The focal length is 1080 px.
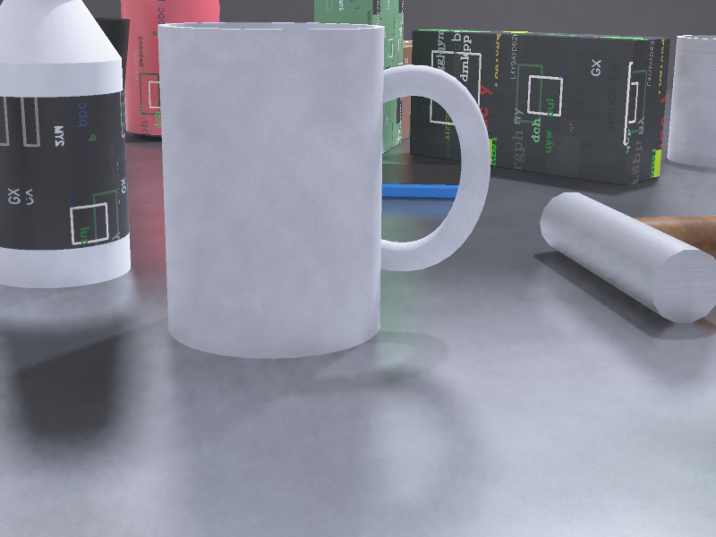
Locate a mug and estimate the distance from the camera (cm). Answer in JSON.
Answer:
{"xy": [291, 183], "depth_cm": 32.3}

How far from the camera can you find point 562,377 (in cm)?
32.3

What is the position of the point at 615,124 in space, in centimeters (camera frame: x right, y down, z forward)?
(15.3, -8.5, 64.0)

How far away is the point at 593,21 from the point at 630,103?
687 millimetres

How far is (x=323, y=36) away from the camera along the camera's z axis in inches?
12.45

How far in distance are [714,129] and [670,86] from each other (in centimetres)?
62.6

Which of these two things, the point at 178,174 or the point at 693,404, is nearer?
the point at 693,404

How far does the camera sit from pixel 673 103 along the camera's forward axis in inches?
29.05

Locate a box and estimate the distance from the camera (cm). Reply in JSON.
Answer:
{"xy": [550, 101], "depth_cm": 66.9}

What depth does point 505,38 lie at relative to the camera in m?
0.69

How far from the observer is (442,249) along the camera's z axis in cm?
36.4

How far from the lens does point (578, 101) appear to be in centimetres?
65.5

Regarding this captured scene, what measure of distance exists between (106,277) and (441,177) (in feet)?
0.82

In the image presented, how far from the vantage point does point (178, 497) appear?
0.24 m

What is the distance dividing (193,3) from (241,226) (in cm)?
50.7

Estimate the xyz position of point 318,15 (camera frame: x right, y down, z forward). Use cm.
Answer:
(-2.6, -16.6, 70.9)

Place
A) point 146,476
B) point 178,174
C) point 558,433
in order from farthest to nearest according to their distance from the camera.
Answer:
1. point 178,174
2. point 558,433
3. point 146,476

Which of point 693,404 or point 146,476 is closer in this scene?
point 146,476

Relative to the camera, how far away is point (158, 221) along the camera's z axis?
533 mm
